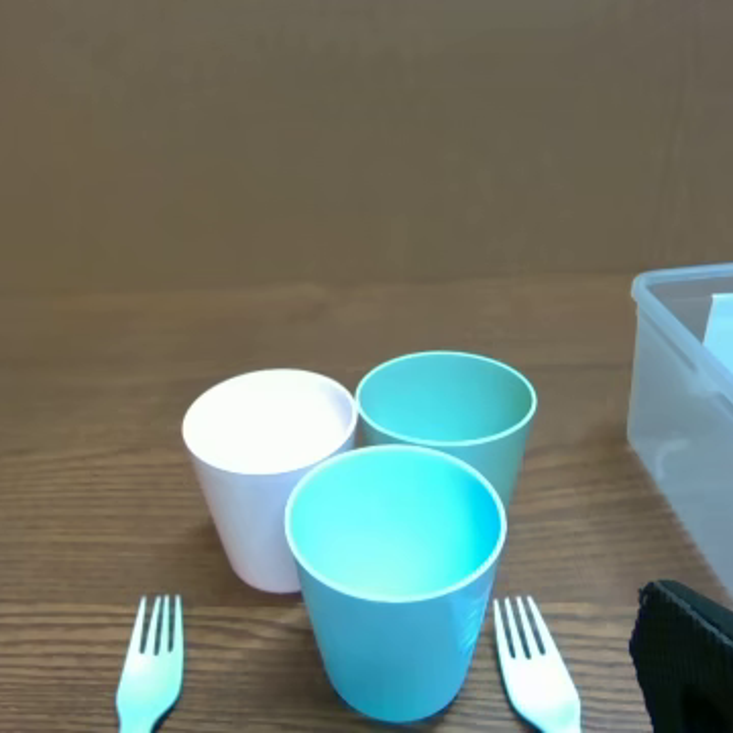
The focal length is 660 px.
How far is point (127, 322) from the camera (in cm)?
57.9
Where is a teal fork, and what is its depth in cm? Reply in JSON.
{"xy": [153, 664], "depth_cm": 27.4}
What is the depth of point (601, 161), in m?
0.548
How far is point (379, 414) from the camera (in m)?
0.317
